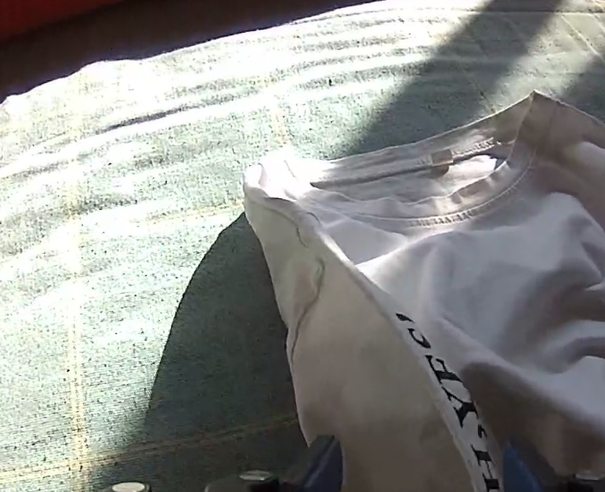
Which is further into the scene, the point at (255, 417) or the point at (538, 113)?
(A) the point at (538, 113)
(B) the point at (255, 417)
=> (A) the point at (538, 113)
Which is further into the scene, the point at (181, 84) or the point at (186, 434)?
(A) the point at (181, 84)
(B) the point at (186, 434)
=> (A) the point at (181, 84)
Which is further into the scene, the point at (175, 90) or the point at (383, 152)?
(A) the point at (383, 152)
(B) the point at (175, 90)
=> (B) the point at (175, 90)
Tell me the distance from the viewpoint to the point at (556, 86).
(A) 185mm
(B) 289mm
(C) 453mm
=> (C) 453mm
Please determine how far apart the point at (538, 113) and the point at (556, 86) are.
(A) 80mm
(B) 151mm
=> (A) 80mm
